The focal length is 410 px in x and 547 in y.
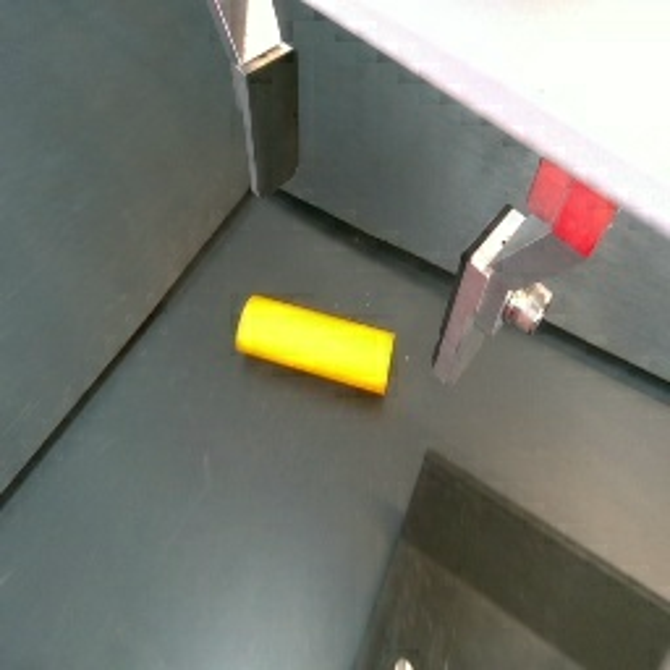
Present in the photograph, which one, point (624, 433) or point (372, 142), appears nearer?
point (624, 433)

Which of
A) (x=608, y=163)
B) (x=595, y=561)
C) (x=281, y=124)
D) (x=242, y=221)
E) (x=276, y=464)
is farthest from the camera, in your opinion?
(x=242, y=221)

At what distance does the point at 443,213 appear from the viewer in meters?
0.301

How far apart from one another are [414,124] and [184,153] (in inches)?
6.94

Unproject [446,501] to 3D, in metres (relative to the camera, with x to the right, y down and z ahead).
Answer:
(0.061, 0.063, 0.209)

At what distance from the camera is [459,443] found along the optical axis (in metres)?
0.252

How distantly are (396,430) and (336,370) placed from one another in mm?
47

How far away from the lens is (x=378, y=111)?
313 millimetres

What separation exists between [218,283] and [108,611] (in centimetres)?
17.5

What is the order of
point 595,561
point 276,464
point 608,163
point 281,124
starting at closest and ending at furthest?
point 608,163
point 281,124
point 595,561
point 276,464

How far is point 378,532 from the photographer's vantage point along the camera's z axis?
0.230 m

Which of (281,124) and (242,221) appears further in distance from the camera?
(242,221)

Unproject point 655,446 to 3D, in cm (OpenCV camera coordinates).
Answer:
(20.1, 5.0, 24.9)

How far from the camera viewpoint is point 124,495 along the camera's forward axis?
24.2 centimetres

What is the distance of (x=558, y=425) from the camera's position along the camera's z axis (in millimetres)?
256

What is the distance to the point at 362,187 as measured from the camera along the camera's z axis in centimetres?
32.2

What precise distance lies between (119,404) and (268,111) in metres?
0.189

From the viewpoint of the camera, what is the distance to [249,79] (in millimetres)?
147

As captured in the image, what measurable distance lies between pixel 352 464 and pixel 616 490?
0.154 metres

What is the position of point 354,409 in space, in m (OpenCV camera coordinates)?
(0.018, 0.035, 0.265)

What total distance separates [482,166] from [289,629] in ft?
0.834

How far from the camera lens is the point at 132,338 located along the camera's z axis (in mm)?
293

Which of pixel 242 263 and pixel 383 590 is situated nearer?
pixel 383 590
